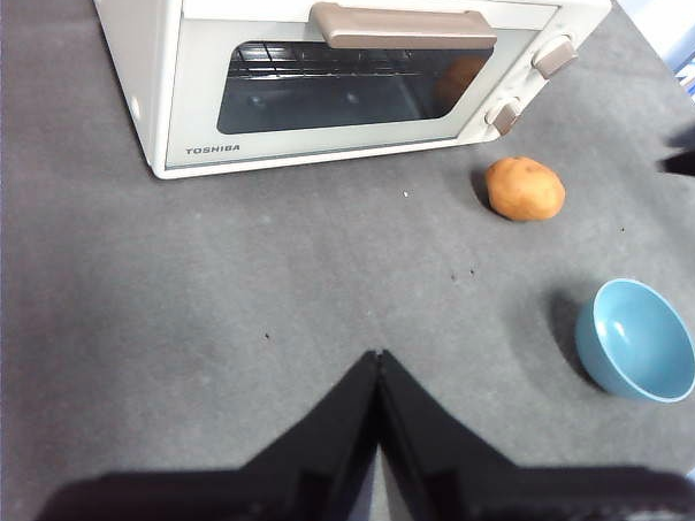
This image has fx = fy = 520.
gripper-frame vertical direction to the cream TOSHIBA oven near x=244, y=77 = up
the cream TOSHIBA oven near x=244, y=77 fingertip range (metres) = 0.275
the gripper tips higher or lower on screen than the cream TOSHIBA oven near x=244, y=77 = lower
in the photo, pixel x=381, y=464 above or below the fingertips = below
